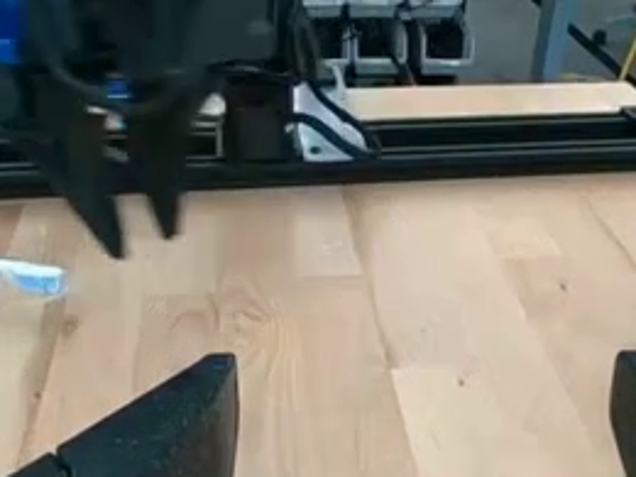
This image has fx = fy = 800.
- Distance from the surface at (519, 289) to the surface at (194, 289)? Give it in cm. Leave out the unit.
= 20.8
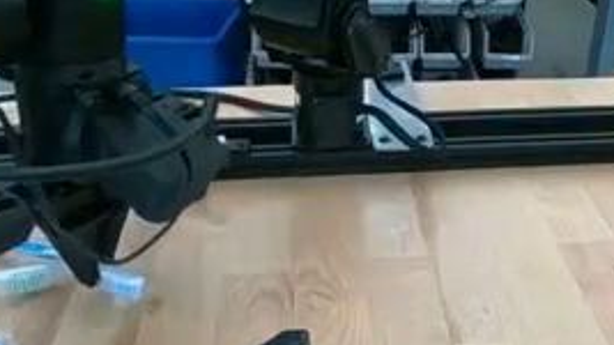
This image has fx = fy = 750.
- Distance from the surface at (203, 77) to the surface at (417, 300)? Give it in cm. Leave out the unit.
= 171.6
